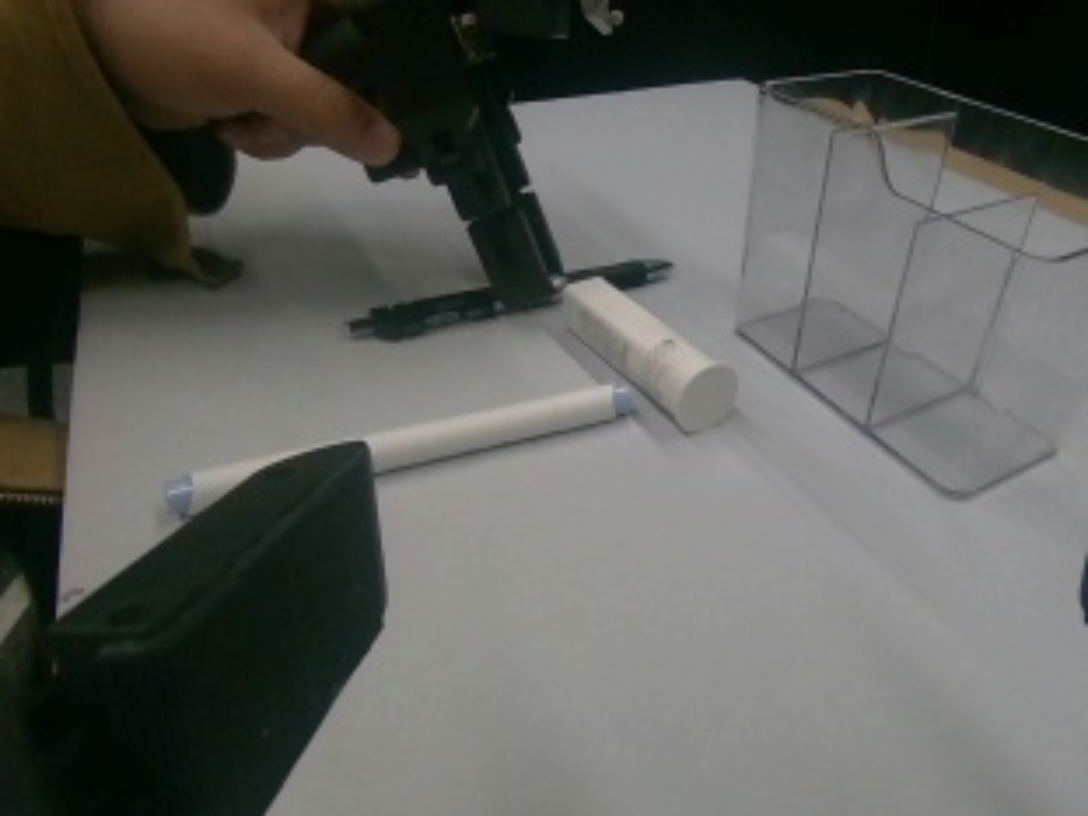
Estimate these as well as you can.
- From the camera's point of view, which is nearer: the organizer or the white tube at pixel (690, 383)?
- The organizer.
